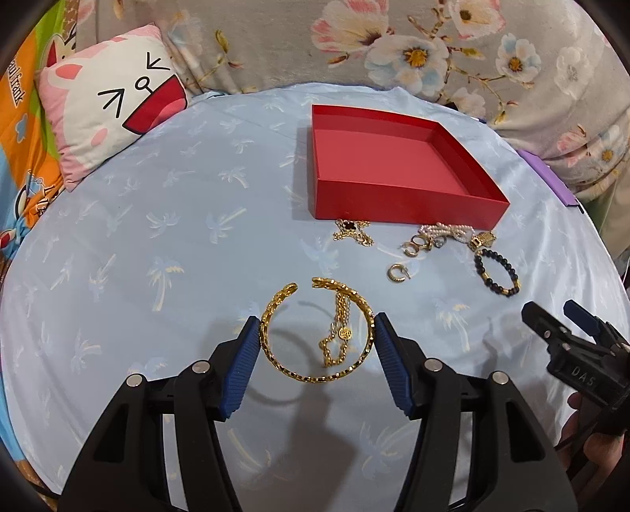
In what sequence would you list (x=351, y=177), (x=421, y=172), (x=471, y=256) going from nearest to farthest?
(x=471, y=256) < (x=351, y=177) < (x=421, y=172)

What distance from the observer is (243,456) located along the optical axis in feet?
0.370

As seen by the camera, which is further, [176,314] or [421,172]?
[421,172]

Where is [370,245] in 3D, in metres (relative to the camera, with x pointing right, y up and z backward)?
(0.053, 0.010, -0.229)

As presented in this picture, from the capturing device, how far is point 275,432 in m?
0.127

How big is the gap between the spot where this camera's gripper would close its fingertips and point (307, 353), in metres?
0.048

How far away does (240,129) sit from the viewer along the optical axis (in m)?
0.375

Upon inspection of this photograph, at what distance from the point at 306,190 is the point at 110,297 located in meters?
0.245

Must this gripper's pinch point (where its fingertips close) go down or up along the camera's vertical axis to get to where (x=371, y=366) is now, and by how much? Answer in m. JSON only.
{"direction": "down", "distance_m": 0.045}

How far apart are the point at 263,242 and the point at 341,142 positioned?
0.236 m

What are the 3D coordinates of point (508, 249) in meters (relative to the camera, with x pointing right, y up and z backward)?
(0.254, 0.008, -0.243)

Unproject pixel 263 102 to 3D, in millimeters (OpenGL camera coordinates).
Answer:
(-110, 329, -437)

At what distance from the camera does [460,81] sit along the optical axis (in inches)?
17.57

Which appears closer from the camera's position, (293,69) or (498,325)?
(498,325)

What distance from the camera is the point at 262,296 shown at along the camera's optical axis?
189 millimetres

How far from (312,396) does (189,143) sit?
42.1 cm

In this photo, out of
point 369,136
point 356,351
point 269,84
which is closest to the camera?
point 356,351

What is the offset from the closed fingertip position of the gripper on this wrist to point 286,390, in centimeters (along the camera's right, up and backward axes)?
(-1.9, -5.7, -1.6)

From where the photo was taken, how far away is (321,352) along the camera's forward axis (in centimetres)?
16.5

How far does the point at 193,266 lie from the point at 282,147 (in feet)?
0.772

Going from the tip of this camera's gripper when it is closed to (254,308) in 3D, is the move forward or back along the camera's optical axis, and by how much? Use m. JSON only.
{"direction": "forward", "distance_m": 0.052}

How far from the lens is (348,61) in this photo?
0.454 m

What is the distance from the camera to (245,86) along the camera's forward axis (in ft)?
1.662

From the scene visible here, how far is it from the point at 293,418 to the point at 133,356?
135 mm

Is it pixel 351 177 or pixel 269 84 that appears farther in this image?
pixel 269 84

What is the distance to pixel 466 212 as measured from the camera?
0.791 ft
